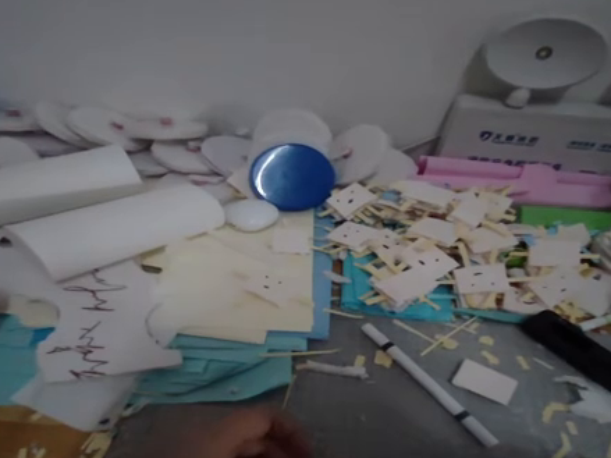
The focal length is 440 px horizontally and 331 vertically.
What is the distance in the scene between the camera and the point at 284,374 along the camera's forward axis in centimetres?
28.6

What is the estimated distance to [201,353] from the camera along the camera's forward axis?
29.3 cm

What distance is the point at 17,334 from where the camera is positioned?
1.024 feet

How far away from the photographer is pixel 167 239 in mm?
382

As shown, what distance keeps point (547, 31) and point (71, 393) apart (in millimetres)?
516

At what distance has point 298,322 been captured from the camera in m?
0.317

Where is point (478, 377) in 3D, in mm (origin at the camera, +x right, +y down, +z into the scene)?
(121, 137, 291)

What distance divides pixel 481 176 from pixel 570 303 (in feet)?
0.637

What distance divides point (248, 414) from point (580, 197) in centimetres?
43.4

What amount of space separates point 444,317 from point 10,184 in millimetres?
387

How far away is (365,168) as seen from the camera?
0.442 metres

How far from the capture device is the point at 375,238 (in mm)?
389

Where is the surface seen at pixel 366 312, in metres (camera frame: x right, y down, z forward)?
(0.048, 0.088, 0.340)

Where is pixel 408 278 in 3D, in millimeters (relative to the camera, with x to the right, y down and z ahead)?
(82, 53, 346)

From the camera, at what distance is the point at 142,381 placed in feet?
0.908

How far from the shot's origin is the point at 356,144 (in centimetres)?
44.7

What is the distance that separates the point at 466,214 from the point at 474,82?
6.69 inches
